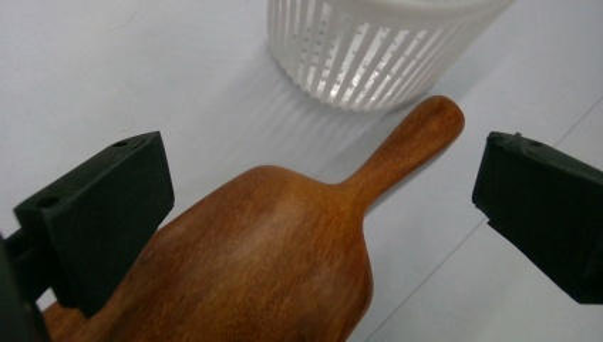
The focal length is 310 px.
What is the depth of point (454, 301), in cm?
16.7
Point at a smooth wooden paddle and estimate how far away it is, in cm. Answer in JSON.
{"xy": [249, 272], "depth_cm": 11.3}
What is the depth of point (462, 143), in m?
0.193
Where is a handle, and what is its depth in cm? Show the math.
Location: (430, 128)
Opposite edges: (390, 137), (419, 166)
Span in the image = √((419 − 390)² + (166 − 137)²) = 41 px
Physical span ≈ 2.1 cm
Distance from the camera = focal length × physical span ÷ span in the image = 310 × 2.1 ÷ 41 = 15.9 cm
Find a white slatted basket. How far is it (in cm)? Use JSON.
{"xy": [364, 52], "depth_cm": 12.4}
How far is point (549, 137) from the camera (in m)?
0.203
